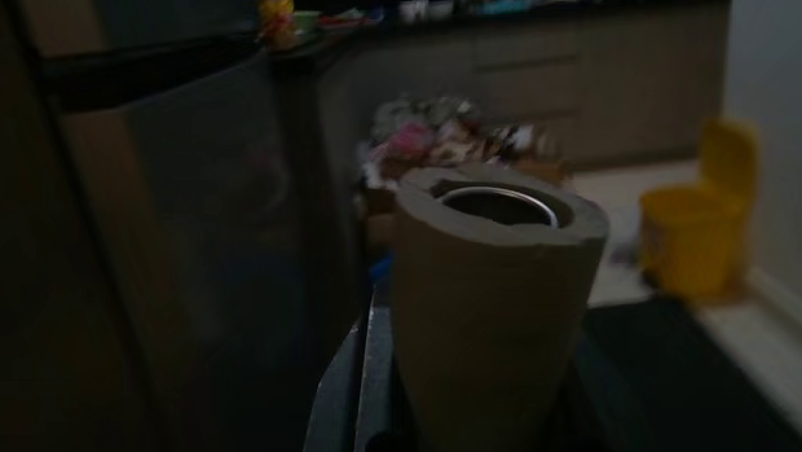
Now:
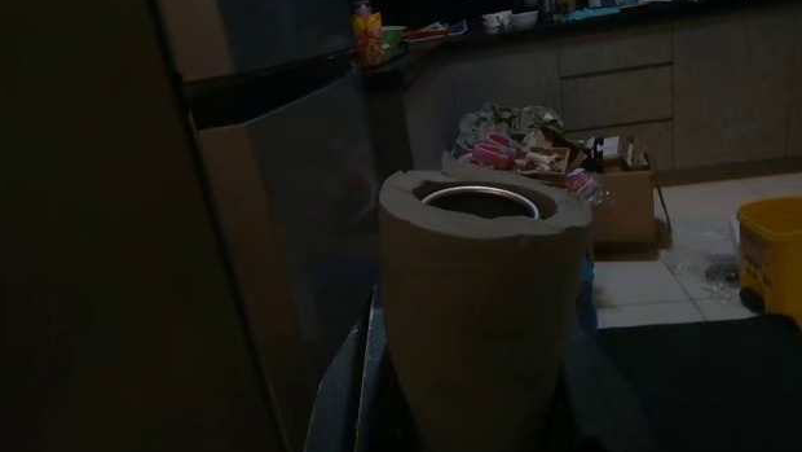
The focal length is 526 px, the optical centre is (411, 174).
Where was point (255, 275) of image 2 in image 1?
[139, 281]
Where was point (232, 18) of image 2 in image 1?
out of view
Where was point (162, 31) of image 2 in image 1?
out of view
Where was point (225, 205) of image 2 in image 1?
[101, 203]
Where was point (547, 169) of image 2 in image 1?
[463, 158]
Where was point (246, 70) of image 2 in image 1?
[122, 46]
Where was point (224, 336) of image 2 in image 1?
[103, 352]
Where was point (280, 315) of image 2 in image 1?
[170, 325]
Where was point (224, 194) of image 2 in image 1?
[99, 191]
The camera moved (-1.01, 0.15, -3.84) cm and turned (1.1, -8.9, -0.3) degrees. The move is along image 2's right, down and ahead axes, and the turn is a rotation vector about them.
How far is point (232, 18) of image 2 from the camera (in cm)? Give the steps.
Same point in image 1: out of view, so can't triangulate
Estimated depth ~ 49.5 cm
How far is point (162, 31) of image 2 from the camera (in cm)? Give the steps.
Same point in image 1: out of view, so can't triangulate
Estimated depth ~ 49.8 cm
